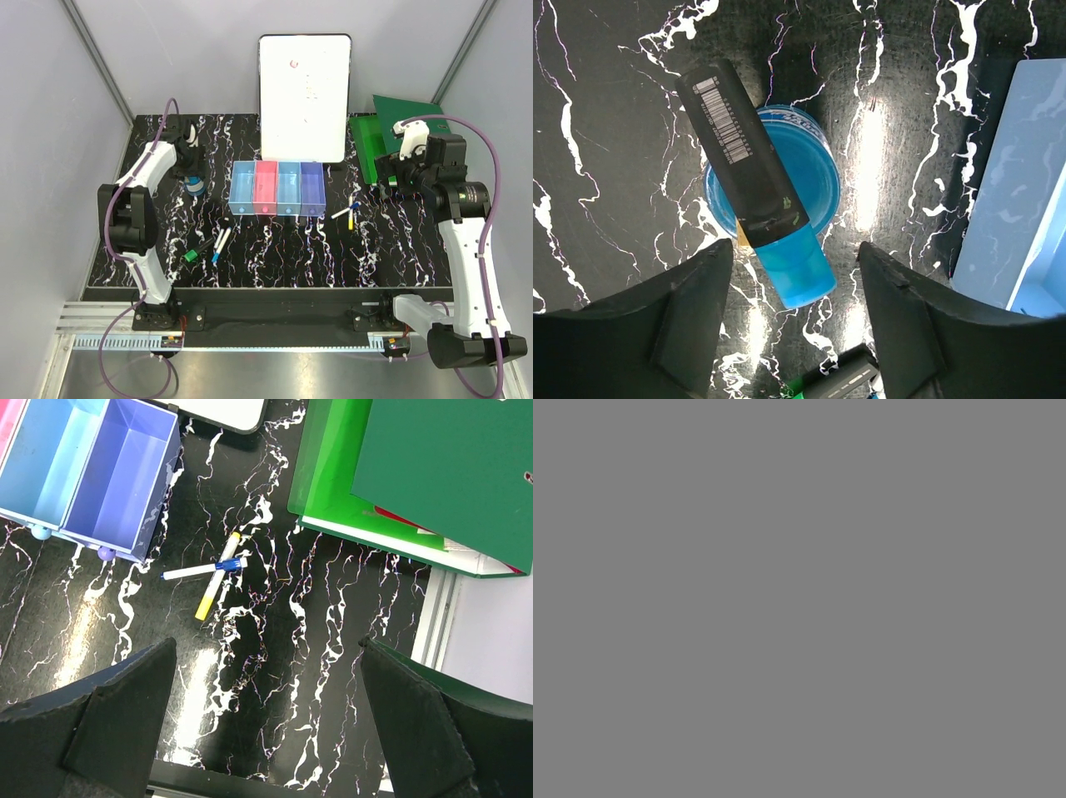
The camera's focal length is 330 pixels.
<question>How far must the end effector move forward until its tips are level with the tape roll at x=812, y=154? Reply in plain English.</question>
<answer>Around 3.1 centimeters forward.</answer>
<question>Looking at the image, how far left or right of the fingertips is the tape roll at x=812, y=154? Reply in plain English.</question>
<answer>Best guess: 0.7 centimeters to the right.</answer>
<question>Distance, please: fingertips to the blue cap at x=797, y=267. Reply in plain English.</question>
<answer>Around 1.2 centimeters, I'd say.</answer>
